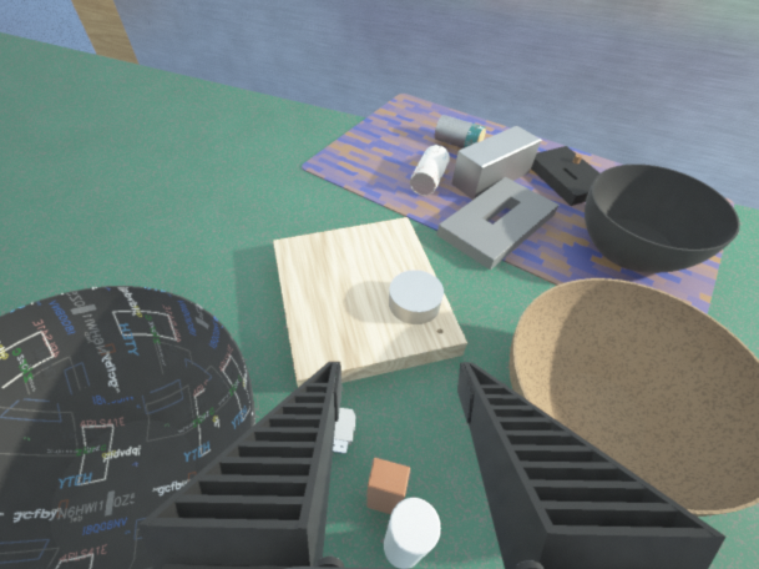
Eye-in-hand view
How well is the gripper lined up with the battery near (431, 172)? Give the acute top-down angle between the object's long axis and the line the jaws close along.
68 deg
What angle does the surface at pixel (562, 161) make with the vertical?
90 deg
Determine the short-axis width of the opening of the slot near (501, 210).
1.5 centimetres
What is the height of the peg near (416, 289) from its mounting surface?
2.0 centimetres
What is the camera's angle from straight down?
40 deg
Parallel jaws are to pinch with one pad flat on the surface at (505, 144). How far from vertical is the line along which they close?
0 deg
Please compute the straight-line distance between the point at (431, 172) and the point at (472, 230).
9.2 centimetres
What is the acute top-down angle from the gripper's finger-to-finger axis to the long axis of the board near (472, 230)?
44 deg
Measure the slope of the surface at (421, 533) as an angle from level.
0 deg
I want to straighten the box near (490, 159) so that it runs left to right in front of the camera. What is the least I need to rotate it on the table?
36 deg
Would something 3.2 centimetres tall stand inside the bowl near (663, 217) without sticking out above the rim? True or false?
true
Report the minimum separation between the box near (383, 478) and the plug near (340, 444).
2.8 centimetres
